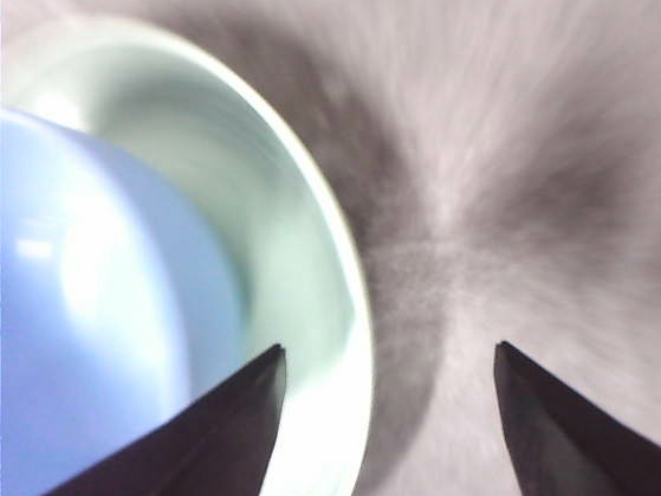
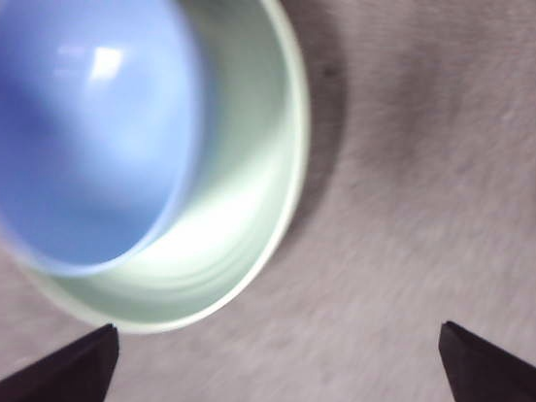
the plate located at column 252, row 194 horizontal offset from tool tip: Left by 0.014 m.
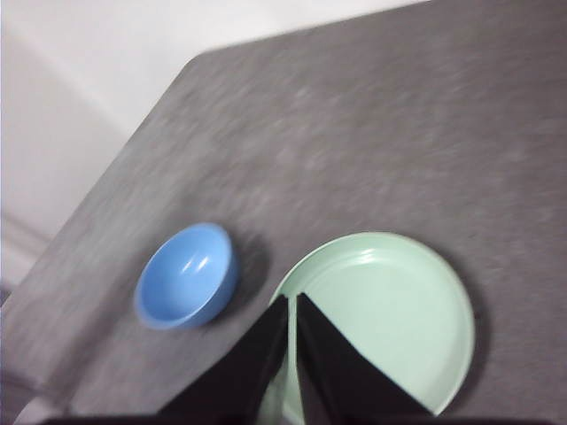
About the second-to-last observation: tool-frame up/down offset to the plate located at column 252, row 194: Up by 0.010 m.
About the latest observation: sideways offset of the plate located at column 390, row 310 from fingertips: Right by 0.094 m.
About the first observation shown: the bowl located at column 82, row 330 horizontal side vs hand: Left.
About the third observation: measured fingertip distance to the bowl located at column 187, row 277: 0.431 m.
